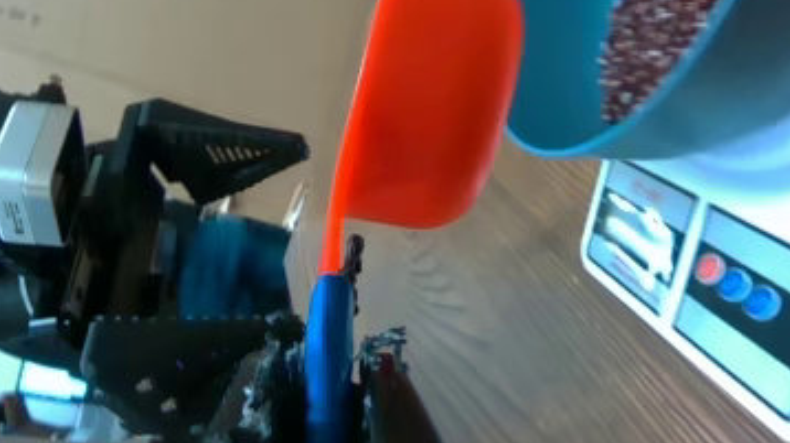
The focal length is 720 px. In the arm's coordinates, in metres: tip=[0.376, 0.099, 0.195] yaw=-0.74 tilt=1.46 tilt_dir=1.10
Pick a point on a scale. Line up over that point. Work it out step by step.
Scale: at (758, 236)
Spot straight below the gripper: right of the image
Gap right in the image ≈ -0.046 m
Gap up in the image ≈ 0.125 m
Image right, in the arm's axes = (cos(yaw), sin(yaw)) = (cos(-0.74), sin(-0.74)) = (0.738, -0.674)
Image up, in the arm's axes = (-sin(yaw), cos(yaw)) = (0.674, 0.738)
Move = gap right * image right + gap up * image up = -0.046 * (0.738, -0.674) + 0.125 * (0.674, 0.738) = (0.050, 0.123) m
Target = tip + move = (0.376, 0.099) + (0.050, 0.123) = (0.426, 0.222) m
Distance to move = sqrt(0.050^2 + 0.123^2) = 0.133 m
Lined up before moving (within 0.02 m)? 0.133 >= 0.02, so no
